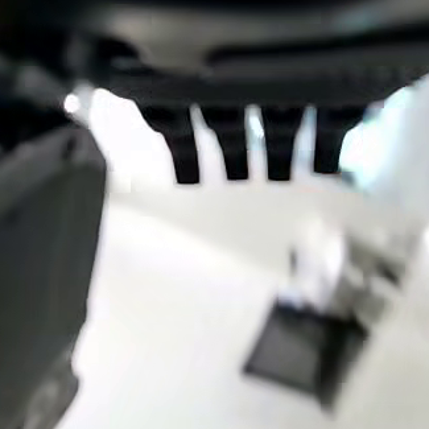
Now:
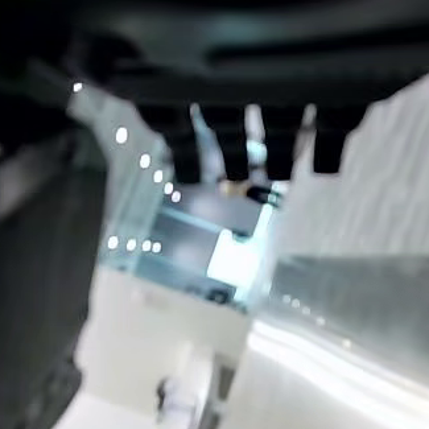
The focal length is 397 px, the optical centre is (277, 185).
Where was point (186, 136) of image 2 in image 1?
on the gripper
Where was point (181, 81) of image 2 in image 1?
on the gripper
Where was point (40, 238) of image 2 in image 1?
on the gripper
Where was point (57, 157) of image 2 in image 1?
on the gripper
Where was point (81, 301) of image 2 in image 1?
on the gripper
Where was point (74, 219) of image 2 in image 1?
on the gripper
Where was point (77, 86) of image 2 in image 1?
on the gripper
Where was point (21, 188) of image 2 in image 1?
on the gripper
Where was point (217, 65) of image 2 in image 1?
on the gripper
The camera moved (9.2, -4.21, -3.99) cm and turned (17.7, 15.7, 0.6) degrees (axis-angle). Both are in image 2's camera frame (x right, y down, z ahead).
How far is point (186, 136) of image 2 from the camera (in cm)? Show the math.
In image 1: it moves with the camera, so can't triangulate
Estimated depth ≈ 11.3 cm
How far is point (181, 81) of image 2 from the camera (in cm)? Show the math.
In image 1: it moves with the camera, so can't triangulate
Estimated depth ≈ 7.0 cm
